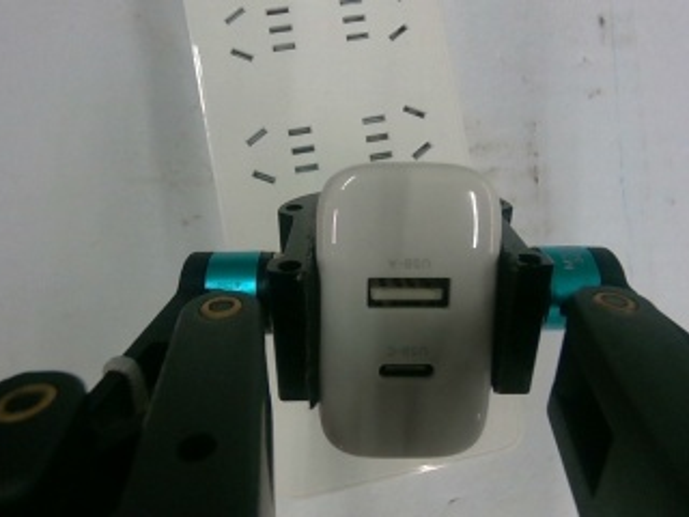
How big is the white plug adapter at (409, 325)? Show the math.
Real size ~ 6.0 cm
Endpoints: (409, 164), (409, 455)
Apparent size = 455 - 164 = 291 px
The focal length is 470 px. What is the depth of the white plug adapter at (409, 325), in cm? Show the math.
Depth = focal length * real size / apparent size = 470 * 6.0 / 291 = 9.7 cm
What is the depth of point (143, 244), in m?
0.18
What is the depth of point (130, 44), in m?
0.18
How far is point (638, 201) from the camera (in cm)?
19.5
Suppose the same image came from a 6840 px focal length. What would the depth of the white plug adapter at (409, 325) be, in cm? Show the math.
Depth = focal length * real size / apparent size = 6840 * 6.0 / 291 = 141.0 cm
